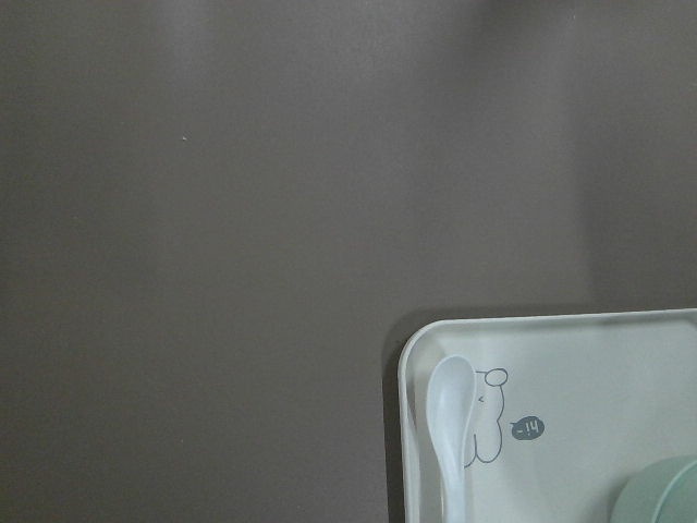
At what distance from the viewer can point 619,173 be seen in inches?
16.63

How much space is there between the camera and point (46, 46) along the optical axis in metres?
0.282

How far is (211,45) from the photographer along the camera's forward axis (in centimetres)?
31.5

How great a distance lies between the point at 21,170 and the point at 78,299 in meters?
0.075

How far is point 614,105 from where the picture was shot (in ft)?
1.413

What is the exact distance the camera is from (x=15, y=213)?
0.267 meters

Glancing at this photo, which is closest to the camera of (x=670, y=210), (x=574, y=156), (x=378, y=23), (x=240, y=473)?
(x=240, y=473)

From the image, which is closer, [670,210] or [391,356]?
[391,356]

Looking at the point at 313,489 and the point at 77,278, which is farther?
the point at 313,489

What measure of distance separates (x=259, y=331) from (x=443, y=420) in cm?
13.0

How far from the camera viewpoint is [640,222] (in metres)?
0.424

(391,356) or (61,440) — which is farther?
(391,356)

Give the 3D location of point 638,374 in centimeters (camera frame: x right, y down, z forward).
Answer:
(23.0, 8.7, 40.2)

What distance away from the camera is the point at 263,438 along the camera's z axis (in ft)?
0.975

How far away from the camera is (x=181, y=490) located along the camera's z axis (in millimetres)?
279

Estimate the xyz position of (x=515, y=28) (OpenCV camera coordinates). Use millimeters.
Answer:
(132, -187, 402)

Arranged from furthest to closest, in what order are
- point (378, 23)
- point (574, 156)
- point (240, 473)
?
point (574, 156)
point (378, 23)
point (240, 473)

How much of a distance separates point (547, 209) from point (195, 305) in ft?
0.882

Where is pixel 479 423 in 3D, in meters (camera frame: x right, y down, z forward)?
(0.089, 0.109, 0.347)

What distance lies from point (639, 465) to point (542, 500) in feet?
0.314

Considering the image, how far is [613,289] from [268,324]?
0.279 meters

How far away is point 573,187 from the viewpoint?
0.403 meters

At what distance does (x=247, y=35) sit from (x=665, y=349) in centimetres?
40.1
